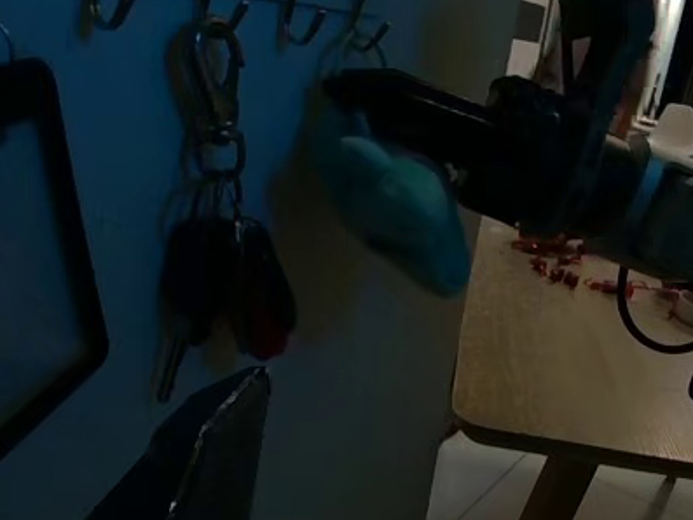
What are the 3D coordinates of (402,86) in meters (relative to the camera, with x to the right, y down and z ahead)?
(0.025, -0.075, 0.313)

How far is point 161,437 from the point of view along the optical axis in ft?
0.289

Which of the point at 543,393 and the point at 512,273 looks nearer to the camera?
the point at 543,393

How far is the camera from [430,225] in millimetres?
287

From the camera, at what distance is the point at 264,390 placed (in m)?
0.111

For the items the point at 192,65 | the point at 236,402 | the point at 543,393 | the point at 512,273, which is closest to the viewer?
the point at 236,402

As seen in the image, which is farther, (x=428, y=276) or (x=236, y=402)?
(x=428, y=276)

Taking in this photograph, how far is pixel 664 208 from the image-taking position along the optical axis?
12.38 inches

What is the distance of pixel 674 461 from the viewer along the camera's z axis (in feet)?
1.704

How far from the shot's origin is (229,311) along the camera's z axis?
0.284 meters

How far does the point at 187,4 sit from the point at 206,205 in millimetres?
72

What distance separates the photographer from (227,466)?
91mm

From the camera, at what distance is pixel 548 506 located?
2.249 ft

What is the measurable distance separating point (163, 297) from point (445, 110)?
14.1 centimetres

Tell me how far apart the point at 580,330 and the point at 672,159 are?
453mm

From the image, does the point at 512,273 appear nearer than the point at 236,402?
No

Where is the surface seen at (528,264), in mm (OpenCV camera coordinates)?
(245, 6, 937)

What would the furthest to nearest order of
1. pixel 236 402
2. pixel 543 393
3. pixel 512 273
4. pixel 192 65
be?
1. pixel 512 273
2. pixel 543 393
3. pixel 192 65
4. pixel 236 402

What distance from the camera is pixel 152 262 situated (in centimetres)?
26.6

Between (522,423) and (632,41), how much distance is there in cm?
35.4

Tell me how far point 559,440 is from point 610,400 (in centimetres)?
9.0

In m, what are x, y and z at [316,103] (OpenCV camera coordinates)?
(-0.012, -0.070, 0.329)

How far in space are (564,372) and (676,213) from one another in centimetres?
36.4
